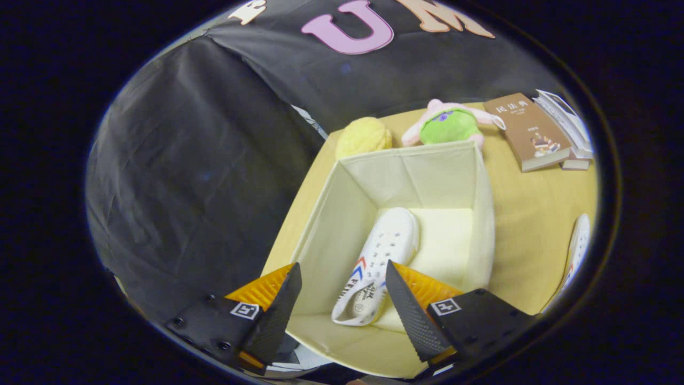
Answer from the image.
which one is more distant the yellow plush at [363, 137] or the green-and-pink plush at [449, 125]
The yellow plush.
Looking at this photo, is the storage box at [350, 214] farther from the camera than the shoe at [377, 264]? (yes/no)
Yes.
Work out how far the yellow plush at [363, 137] is from the spot at [206, 213].
22.5 in.
Let me know the depth of the spot at [378, 156].
8.7 in.
